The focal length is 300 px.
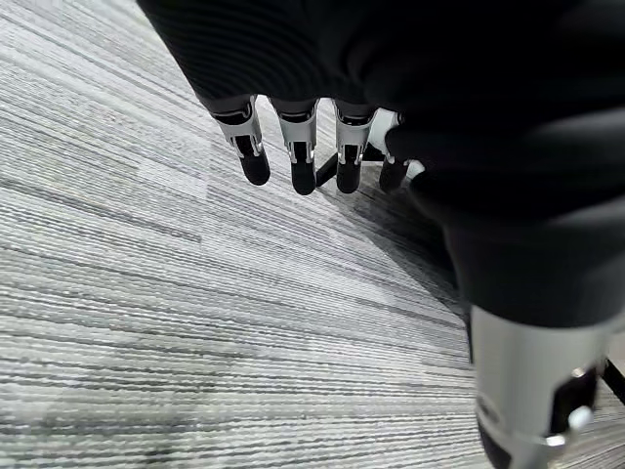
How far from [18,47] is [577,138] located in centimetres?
52.8

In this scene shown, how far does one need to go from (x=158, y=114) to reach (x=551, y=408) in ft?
1.653

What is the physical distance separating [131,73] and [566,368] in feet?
1.909

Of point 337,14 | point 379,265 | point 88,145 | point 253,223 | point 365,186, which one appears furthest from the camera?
point 365,186

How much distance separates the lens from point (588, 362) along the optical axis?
0.064m

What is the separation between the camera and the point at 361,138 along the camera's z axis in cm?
15.3

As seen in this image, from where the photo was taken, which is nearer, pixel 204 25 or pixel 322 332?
pixel 204 25

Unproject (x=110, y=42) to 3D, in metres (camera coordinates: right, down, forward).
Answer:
(-0.322, -0.324, 0.471)

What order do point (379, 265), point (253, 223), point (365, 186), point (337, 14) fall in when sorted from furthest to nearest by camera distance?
point (365, 186), point (379, 265), point (253, 223), point (337, 14)

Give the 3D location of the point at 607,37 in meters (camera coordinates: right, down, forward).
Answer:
(0.040, -0.030, 0.041)

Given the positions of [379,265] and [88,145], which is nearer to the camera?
[88,145]

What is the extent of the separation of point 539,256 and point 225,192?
39.1 centimetres

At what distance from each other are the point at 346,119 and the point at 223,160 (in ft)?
1.159

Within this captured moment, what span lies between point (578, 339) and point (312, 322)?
0.294 m

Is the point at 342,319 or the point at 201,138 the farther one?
the point at 201,138

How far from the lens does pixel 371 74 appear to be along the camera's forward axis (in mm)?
61

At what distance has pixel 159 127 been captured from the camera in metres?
0.408

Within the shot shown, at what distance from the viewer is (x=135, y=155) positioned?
0.344 metres

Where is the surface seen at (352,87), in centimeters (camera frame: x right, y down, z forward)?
(0.8, -4.0, 7.4)

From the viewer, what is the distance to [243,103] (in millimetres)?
115

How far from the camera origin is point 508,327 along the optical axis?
66mm

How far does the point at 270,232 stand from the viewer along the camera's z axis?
40.8 centimetres

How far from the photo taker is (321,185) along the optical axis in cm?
62.5
